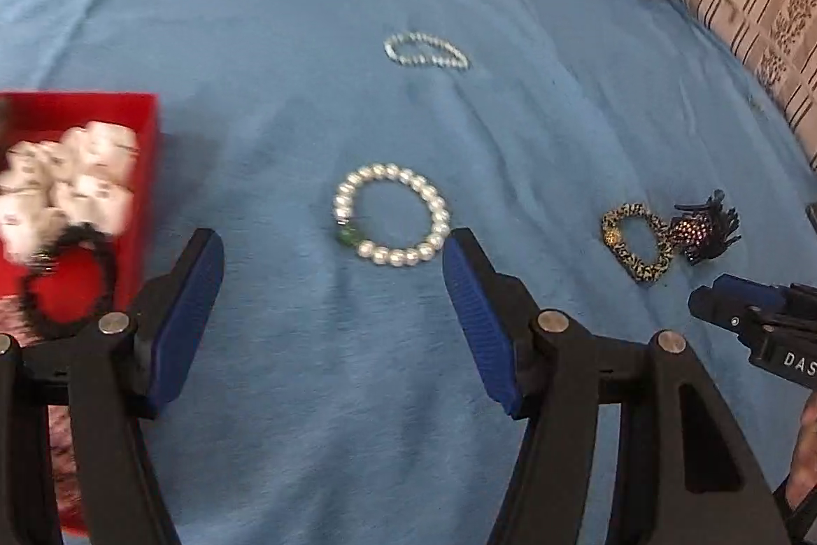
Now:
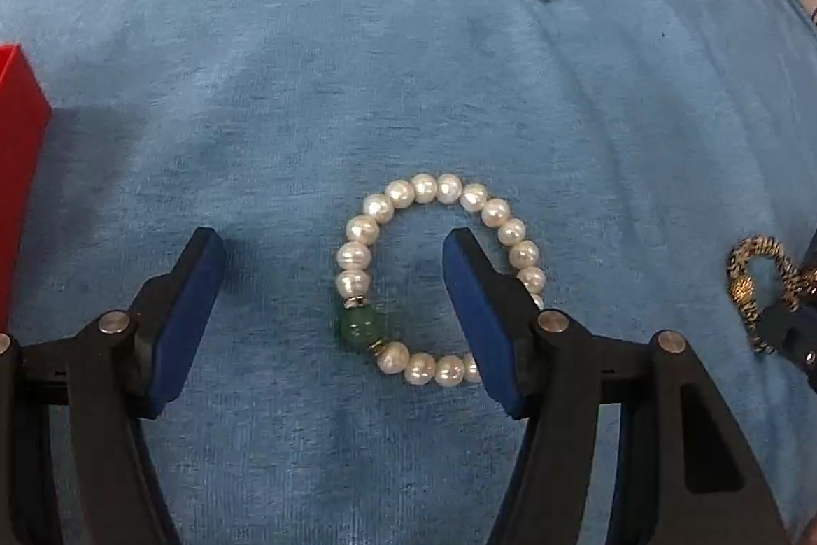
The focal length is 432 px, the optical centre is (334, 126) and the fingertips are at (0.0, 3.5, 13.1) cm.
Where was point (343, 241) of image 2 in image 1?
[336, 194]
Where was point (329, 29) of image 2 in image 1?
[323, 91]
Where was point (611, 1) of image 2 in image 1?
[514, 63]
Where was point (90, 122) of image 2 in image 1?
[188, 141]
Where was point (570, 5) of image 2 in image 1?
[480, 70]
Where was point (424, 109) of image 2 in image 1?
[380, 134]
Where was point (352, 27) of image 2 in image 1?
[336, 90]
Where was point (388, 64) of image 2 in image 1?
[360, 111]
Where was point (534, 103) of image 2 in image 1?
[448, 130]
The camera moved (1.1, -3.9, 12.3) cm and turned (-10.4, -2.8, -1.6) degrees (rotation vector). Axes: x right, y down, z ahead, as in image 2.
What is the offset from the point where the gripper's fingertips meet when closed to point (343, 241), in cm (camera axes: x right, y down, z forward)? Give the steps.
Same point in image 1: (336, 194)
Lens distortion: small
Without the rotation = (336, 194) rotated by (10.4, 2.8, 1.6) degrees = (356, 115)
Shift in y = 115 − 241 = -126 px
Pixels from centre = 115 − 126 = -11 px
Depth = (focal length × move down − pixels from centre × move ahead) ÷ shift = (432 × (-3.9) − (-11) × 12.3) ÷ (-126) = (-1684.8 − (-135.3)) ÷ (-126) = -1549.5 ÷ (-126) = 12.3 cm
Right of the camera = (x − centre x) × depth ÷ focal length = (343 − 334) × 12.3 ÷ 432 = 0.3 cm
Down from the camera = (y − centre y) × depth ÷ focal length = (241 − 126) × 12.3 ÷ 432 = 3.3 cm
From the fingertips = (right, down, depth) − fingertips = (0.3, 3.3, 12.3) − (0.0, 3.5, 13.1) = (0.3, -0.2, -0.8) cm
Between the fingers? yes
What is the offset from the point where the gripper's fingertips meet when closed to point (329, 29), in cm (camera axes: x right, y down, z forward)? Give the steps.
Same point in image 1: (323, 91)
Lens distortion: too large to triangulate
Estimated depth ≈ 17.7 cm
Right of the camera = (x − centre x) × depth ÷ focal length = (329 − 334) × 17.7 ÷ 432 = -0.2 cm
Down from the camera = (y − centre y) × depth ÷ focal length = (29 − 126) × 17.7 ÷ 432 = -4.0 cm
From the fingertips = (right, down, depth) − fingertips = (-0.2, -4.0, 17.7) − (0.0, 3.5, 13.1) = (-0.2, -7.5, 4.6) cm
Between the fingers? no
